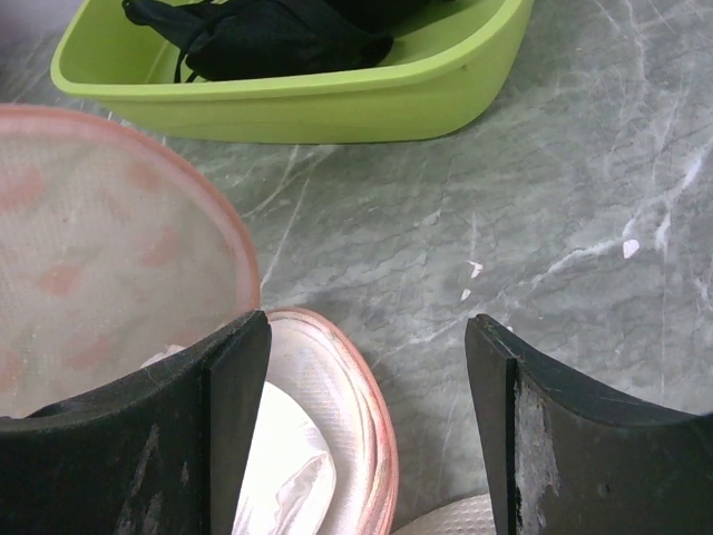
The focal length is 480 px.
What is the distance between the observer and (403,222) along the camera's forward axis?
0.958 ft

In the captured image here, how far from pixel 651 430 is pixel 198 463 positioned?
0.082 meters

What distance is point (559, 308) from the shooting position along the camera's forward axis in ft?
0.775

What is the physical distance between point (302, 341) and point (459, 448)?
0.298ft

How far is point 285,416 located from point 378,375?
58 millimetres

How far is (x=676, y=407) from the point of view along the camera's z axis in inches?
7.86

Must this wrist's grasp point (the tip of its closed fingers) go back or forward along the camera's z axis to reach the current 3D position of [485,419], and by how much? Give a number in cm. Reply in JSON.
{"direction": "back", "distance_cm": 2.9}

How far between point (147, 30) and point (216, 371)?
0.433 m

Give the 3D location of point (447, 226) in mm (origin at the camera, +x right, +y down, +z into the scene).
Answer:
(53, -24, 280)

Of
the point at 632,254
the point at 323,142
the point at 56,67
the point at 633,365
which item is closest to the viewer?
the point at 633,365

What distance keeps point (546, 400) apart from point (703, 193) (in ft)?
0.729

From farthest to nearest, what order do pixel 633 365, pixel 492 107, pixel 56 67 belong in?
pixel 56 67
pixel 492 107
pixel 633 365

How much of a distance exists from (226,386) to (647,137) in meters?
0.260

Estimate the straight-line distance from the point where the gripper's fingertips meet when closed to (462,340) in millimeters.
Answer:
113

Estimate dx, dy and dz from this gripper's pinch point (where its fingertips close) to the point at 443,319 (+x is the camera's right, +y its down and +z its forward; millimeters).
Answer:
(44, 10, 107)

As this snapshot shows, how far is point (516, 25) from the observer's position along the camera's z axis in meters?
0.245

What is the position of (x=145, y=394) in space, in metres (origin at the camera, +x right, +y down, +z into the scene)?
(-0.036, 0.022, 0.085)

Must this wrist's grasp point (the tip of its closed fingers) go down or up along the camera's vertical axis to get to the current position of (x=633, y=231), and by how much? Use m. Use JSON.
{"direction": "up", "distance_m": 0.036}

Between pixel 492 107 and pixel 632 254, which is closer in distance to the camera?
pixel 632 254

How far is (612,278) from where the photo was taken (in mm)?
233

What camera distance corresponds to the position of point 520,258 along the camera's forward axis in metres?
0.255

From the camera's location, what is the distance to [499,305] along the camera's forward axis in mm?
248

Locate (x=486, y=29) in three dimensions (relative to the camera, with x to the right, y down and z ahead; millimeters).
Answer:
(62, -113, 225)

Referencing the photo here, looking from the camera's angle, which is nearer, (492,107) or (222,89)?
(222,89)

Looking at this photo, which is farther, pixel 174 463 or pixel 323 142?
pixel 323 142

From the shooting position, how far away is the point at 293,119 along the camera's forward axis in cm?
30.5

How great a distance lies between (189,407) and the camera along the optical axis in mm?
92
